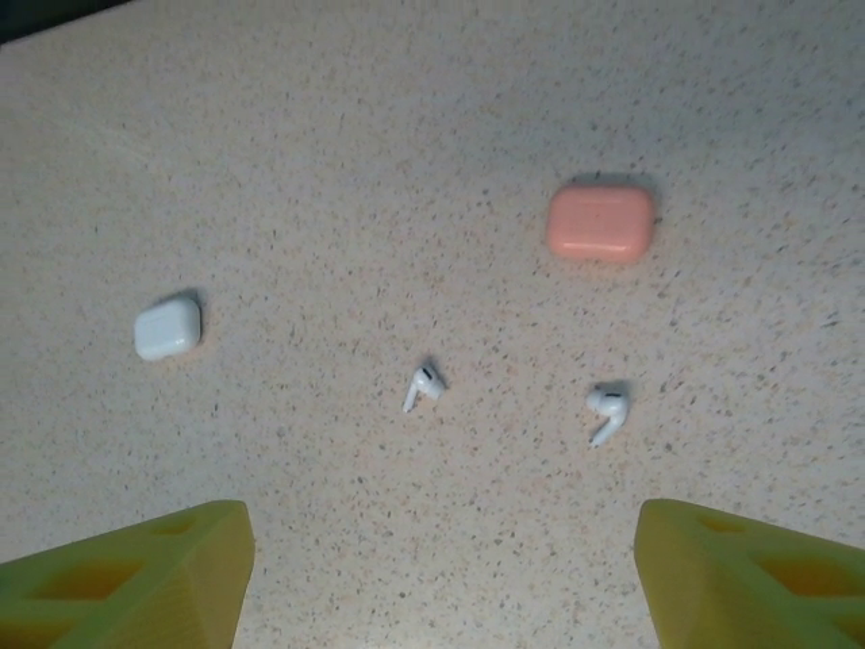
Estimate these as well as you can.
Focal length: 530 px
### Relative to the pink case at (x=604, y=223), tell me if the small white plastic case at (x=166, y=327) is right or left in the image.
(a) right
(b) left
b

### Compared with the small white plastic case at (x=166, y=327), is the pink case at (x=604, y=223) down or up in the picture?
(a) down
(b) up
b

